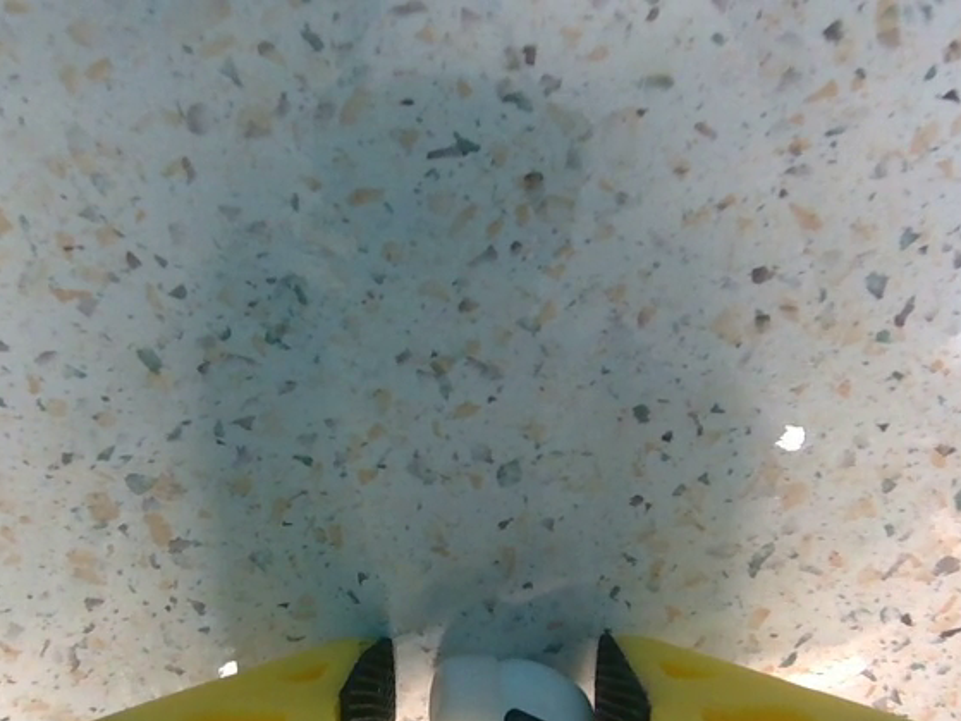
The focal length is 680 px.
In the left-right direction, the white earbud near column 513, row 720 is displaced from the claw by 0.3 cm to the right.
